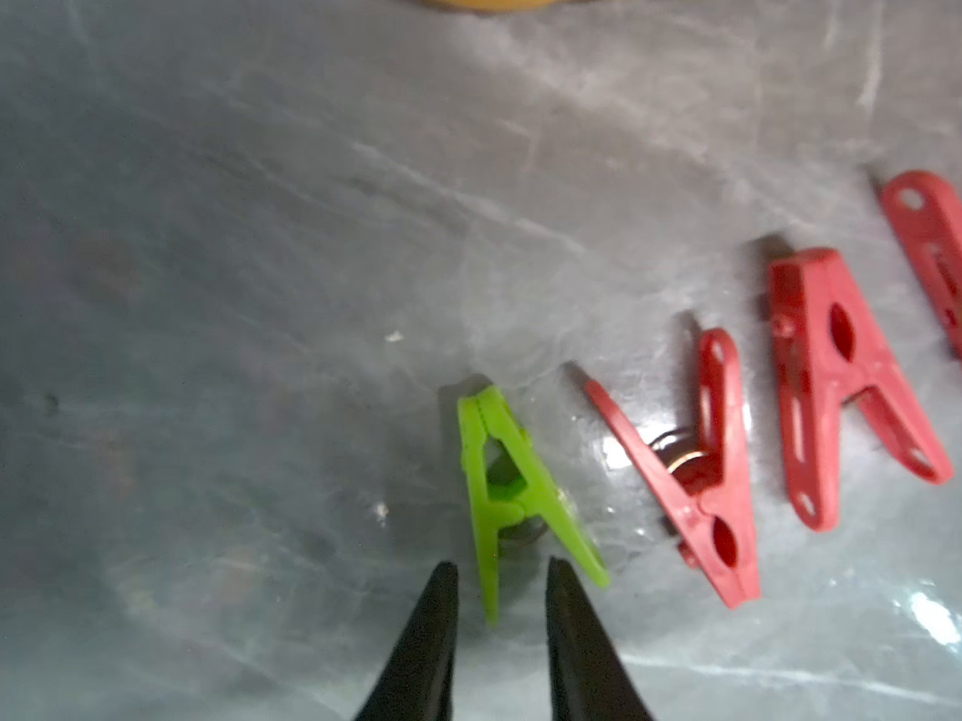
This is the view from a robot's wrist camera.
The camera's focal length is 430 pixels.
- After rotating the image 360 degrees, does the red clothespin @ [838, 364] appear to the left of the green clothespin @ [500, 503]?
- No.
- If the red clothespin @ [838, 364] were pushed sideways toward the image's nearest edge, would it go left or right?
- Right.
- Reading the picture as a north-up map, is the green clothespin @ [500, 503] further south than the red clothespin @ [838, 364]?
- Yes.
